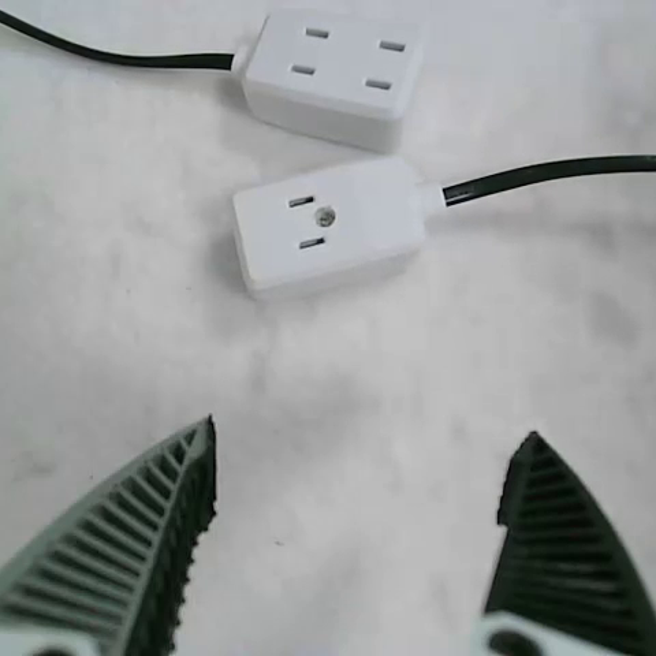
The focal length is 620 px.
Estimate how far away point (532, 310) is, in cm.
15.2
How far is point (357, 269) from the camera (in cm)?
15.4
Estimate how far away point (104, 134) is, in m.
0.178
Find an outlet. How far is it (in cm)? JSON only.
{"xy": [328, 75], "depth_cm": 15.9}
